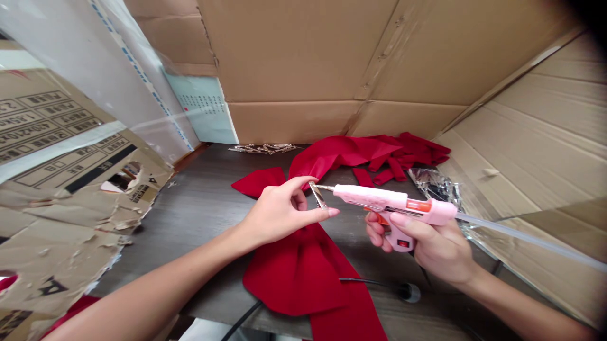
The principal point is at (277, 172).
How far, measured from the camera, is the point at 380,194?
0.157 metres

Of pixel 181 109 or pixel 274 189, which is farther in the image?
pixel 181 109

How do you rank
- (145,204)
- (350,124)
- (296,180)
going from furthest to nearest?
1. (350,124)
2. (145,204)
3. (296,180)

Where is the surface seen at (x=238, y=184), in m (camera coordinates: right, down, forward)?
(-0.086, 0.035, 0.341)

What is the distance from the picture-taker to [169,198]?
321 mm

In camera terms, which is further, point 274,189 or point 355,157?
point 355,157

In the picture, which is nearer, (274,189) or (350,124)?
(274,189)

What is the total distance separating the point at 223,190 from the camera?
0.336 m

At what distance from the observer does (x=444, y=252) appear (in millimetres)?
133

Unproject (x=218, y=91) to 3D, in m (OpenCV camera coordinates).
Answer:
(-0.141, -0.263, 0.371)

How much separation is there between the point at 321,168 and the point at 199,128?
0.411 meters

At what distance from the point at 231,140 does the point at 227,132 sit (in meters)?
0.037

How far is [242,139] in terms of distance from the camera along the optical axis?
47.9cm

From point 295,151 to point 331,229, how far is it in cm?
31.1

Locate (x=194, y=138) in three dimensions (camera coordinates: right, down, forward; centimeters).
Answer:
(-27.4, -15.0, 50.9)

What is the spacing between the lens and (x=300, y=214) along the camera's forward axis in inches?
7.09

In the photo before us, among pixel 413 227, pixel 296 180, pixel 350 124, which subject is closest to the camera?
pixel 413 227

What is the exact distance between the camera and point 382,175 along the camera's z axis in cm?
37.2

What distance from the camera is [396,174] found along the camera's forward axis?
0.373 metres

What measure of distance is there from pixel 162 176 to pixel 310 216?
1.142 feet

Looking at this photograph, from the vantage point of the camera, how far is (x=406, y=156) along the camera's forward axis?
420mm

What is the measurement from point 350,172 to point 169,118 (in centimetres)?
51.0

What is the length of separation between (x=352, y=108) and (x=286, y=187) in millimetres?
385
